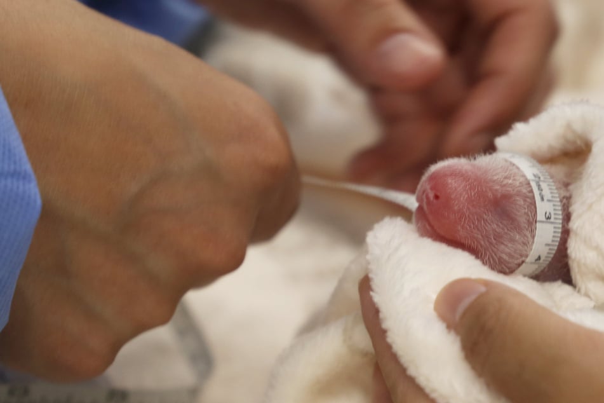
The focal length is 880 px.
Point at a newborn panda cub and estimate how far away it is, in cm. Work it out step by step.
Location: (487, 213)
Endpoints: (421, 180), (567, 257)
Size in the image = sqrt((567 - 421)**2 + (257 - 180)**2) = 165 px
True size ~ 5.2 cm
Distance from the camera = focal length * true size / size in the image = 880 * 5.2 / 165 = 27.7 cm
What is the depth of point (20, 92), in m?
0.29
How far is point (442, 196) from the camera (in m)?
0.27
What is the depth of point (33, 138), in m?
0.29
